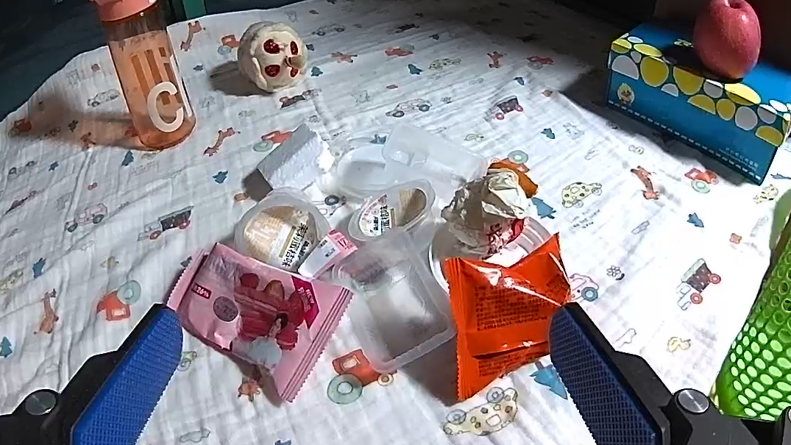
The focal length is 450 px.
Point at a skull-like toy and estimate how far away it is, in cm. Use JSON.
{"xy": [270, 50], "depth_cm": 52.1}
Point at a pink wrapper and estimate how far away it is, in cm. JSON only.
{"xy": [257, 312], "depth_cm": 28.9}
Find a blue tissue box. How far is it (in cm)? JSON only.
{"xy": [739, 123], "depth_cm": 33.2}
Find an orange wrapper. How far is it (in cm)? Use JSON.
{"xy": [502, 305], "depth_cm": 25.1}
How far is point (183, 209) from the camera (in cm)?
40.5
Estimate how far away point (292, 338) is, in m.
0.26
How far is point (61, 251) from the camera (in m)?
0.37
